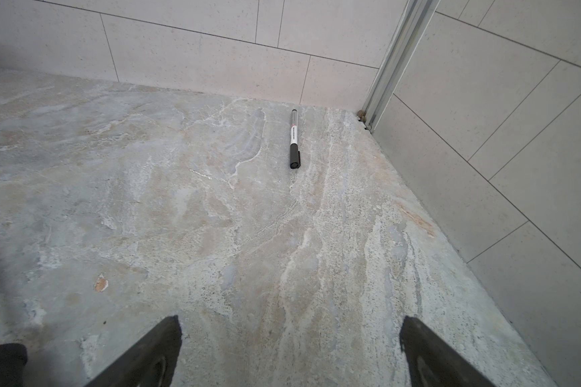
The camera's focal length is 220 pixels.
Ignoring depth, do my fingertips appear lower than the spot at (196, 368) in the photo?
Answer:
No.
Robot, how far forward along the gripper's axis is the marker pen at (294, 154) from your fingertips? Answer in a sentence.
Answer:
In the pointing direction, the distance still to close between the jaws and the marker pen at (294, 154) is 222 mm.
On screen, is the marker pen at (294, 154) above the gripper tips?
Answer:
Yes.
